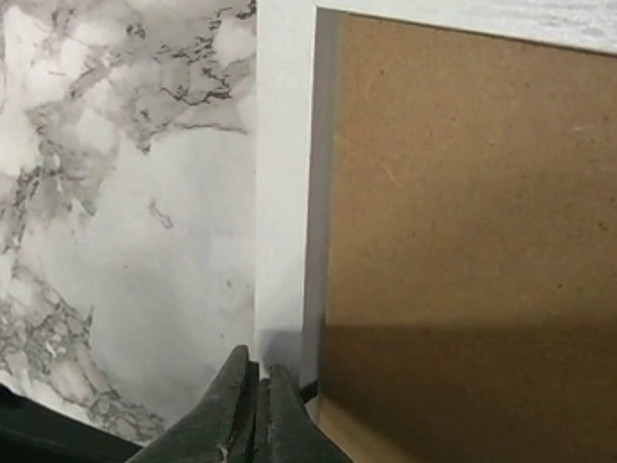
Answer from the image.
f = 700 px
Find the distance between point (x=160, y=422) and the camera. A rough figure will do. Reply in plain English.
About 0.23 m.
In three-dimensional space, how far apart are point (x=537, y=460) and point (x=208, y=254)? A rough figure will do. Reply in plain English.
About 0.10 m apart.
For this image, determine the depth of point (x=156, y=272). A rough figure will do. Reply in plain English.
That's 0.21 m.
which of point (x=537, y=460) and point (x=177, y=126) does the camera see from farther away
Reply in plain English.
Farther: point (x=177, y=126)
